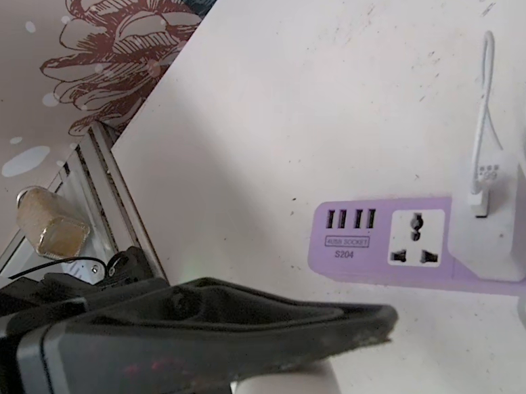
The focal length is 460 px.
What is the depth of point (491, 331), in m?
0.275
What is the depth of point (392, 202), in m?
0.299
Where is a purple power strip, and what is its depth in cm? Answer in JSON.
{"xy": [348, 250], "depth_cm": 30.7}
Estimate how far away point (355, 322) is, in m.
0.108
